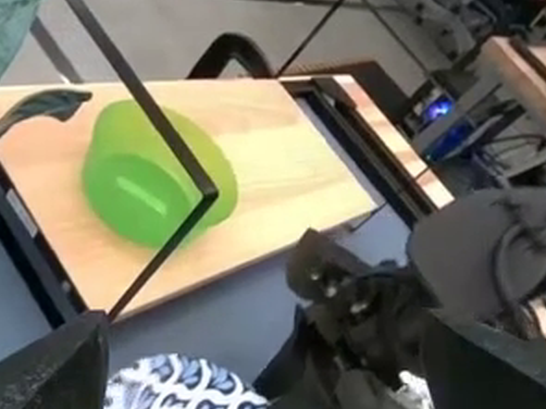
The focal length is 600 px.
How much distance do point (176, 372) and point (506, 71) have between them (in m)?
2.280

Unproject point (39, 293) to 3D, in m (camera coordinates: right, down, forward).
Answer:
(-0.166, 0.063, 0.410)

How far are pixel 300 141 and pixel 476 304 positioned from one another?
0.419 metres

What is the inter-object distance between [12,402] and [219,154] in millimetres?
433

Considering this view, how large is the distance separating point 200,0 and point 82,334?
3.468 meters

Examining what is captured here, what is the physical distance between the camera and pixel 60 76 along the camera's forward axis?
2.073 m

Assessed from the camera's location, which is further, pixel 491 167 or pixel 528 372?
pixel 491 167

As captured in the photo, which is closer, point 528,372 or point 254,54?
point 528,372

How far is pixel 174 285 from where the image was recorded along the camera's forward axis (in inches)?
17.22

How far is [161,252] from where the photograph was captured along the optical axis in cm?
32.0

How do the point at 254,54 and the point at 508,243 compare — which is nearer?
the point at 508,243

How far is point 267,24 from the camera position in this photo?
370.8 cm

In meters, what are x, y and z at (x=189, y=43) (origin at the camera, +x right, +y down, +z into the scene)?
(-0.413, -0.783, 2.939)

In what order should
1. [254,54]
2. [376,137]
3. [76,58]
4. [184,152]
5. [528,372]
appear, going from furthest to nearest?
[76,58] → [376,137] → [254,54] → [184,152] → [528,372]

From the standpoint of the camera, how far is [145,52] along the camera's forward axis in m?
2.618

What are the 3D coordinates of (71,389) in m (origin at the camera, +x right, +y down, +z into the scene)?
(-0.028, 0.026, 0.080)

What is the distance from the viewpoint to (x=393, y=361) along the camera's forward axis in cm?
37.9

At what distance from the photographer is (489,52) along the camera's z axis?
240.5 cm

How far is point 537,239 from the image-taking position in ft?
1.057

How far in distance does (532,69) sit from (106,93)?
2271mm

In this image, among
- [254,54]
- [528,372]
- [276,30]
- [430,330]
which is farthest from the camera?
[276,30]

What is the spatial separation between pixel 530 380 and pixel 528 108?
2492 mm

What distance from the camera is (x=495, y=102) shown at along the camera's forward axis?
2873mm
